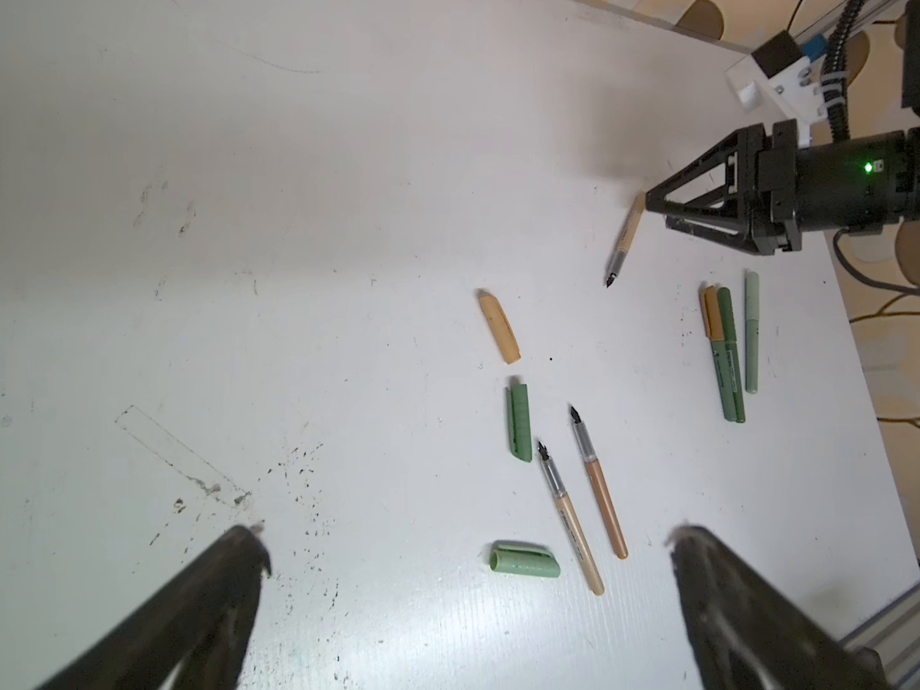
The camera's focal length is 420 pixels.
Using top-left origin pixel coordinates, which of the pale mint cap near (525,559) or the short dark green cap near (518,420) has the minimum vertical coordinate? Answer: The short dark green cap
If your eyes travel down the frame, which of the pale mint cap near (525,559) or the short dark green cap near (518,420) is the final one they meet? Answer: The pale mint cap
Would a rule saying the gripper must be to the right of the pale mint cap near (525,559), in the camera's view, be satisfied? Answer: No
